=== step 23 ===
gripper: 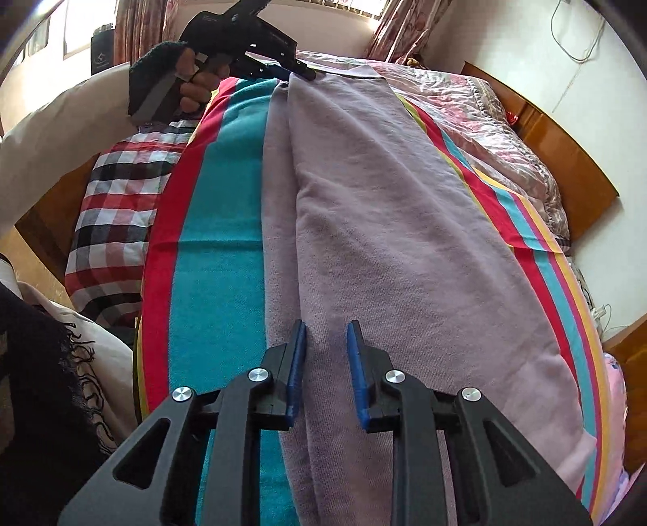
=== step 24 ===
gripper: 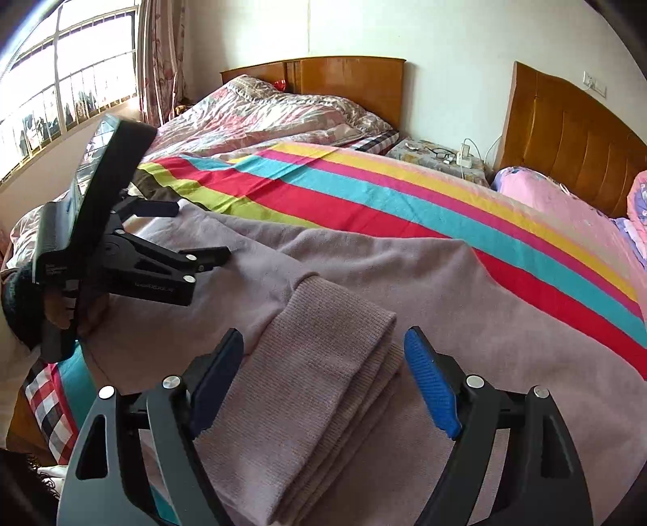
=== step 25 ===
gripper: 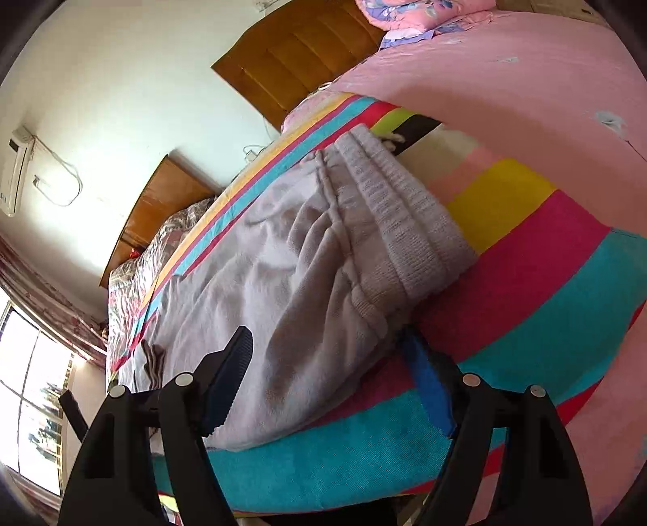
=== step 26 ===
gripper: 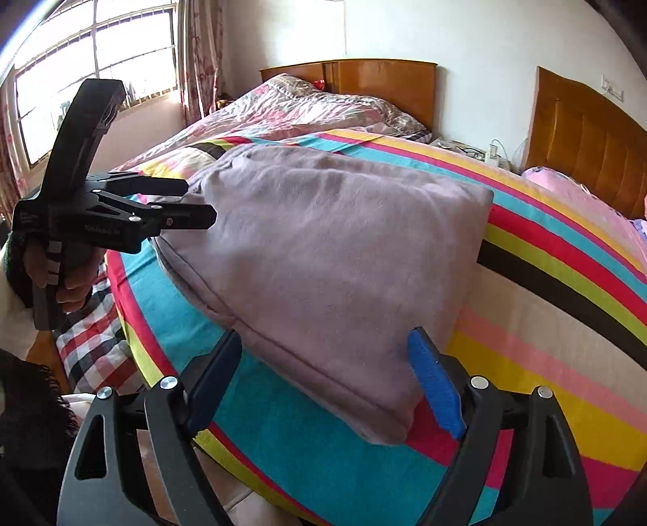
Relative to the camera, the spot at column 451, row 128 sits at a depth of 124 cm.
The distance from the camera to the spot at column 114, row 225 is 10 cm.
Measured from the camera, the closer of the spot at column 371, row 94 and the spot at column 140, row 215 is the spot at column 140, row 215.
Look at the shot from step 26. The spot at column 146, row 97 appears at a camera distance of 142 cm.
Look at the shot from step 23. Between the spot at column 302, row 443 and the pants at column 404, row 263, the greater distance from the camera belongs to the pants at column 404, row 263.
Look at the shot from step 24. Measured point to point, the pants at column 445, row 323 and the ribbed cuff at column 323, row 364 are 10 cm apart.
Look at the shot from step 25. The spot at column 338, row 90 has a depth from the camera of 87 cm.
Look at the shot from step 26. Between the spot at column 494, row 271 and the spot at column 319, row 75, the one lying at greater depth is the spot at column 319, row 75.
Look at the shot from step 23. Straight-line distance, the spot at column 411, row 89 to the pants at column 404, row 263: 146 cm.
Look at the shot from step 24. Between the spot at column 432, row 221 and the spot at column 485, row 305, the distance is 14 cm.
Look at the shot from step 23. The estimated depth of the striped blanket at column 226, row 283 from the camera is 14 cm.
